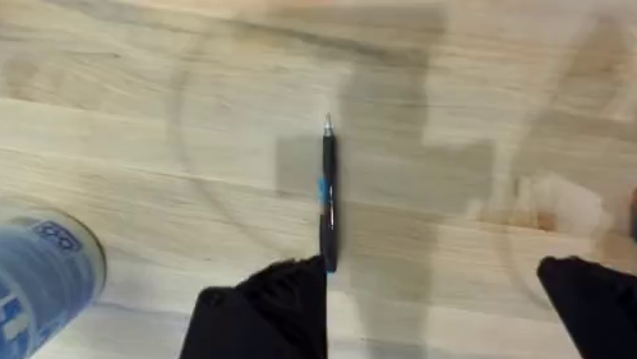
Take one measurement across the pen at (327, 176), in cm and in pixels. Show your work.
Actual span ≈ 14.5 cm
Opposite edges: (327, 115), (329, 272)
Apparent span = √((329 − 327)² + (272 − 115)²) = 157 px
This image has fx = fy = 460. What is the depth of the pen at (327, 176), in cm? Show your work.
Depth = focal length × actual span ÷ apparent span = 460 × 14.5 ÷ 157 = 42.5 cm
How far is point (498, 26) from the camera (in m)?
0.388
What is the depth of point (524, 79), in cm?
39.9
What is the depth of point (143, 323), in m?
0.468
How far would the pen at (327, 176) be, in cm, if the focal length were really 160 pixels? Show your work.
Depth = focal length × actual span ÷ apparent span = 160 × 14.5 ÷ 157 = 14.8 cm
